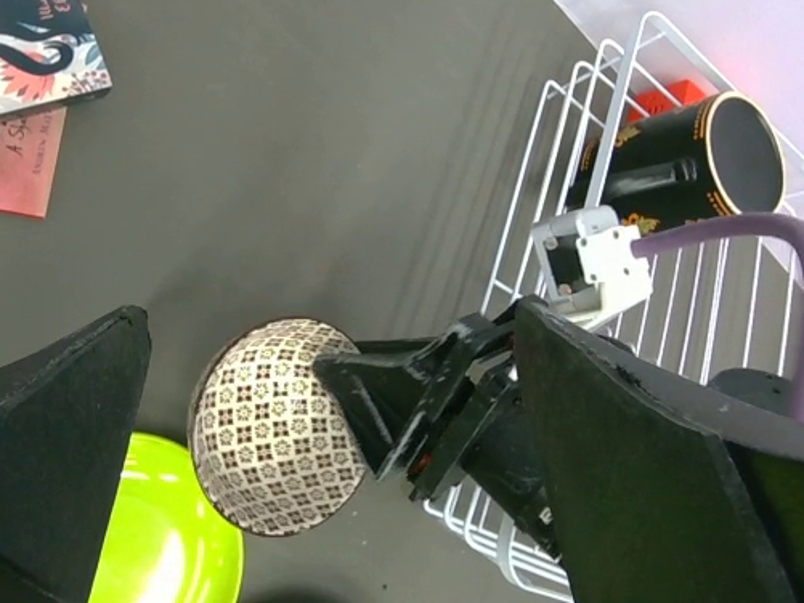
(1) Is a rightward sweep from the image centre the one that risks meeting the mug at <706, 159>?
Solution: Yes.
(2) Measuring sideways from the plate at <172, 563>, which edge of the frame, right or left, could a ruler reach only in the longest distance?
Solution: Right.
